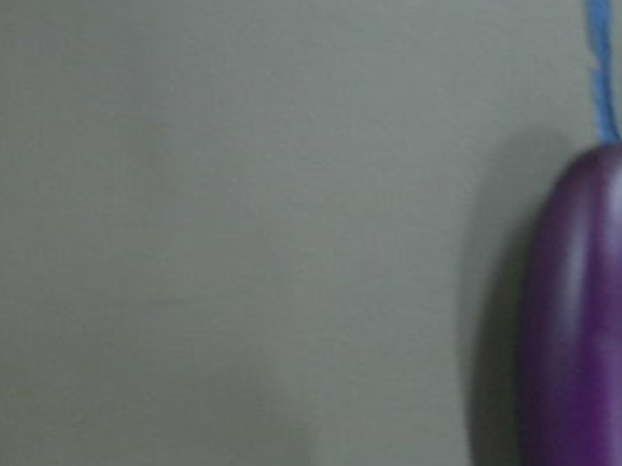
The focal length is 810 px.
Operator: At what distance from the camera does the point at (x=245, y=312) appear? A rough figure will do. Reply in plain English.
Robot: The depth of the point at (x=245, y=312) is 0.24 m.
Operator: Estimate how far from the lens the point at (x=385, y=205) is. A rough figure will do. Reply in plain English.
Robot: From the viewpoint of this photo, the point at (x=385, y=205) is 0.25 m away.
Operator: Is the eggplant less than 0.14 m away from where the picture was taken?
Robot: no
